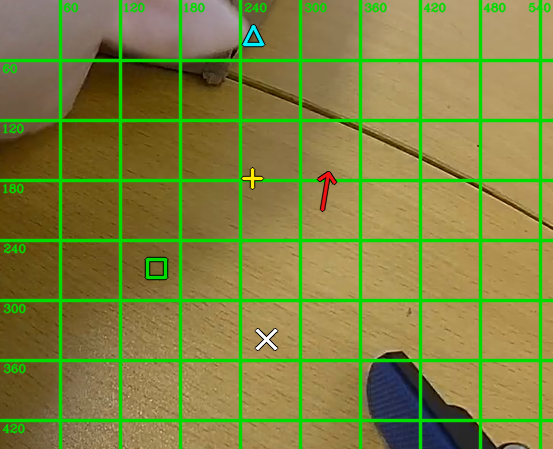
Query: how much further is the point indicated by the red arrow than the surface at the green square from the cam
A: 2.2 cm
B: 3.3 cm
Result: B
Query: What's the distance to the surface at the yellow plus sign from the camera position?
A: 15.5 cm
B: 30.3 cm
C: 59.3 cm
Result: A
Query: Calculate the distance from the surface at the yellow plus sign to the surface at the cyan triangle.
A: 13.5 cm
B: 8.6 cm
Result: B
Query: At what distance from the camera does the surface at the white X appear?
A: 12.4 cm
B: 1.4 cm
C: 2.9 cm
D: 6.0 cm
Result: A
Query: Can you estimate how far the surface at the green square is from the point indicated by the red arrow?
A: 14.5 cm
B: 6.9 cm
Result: B
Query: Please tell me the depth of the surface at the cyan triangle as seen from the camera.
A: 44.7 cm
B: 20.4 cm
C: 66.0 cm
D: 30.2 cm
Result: B
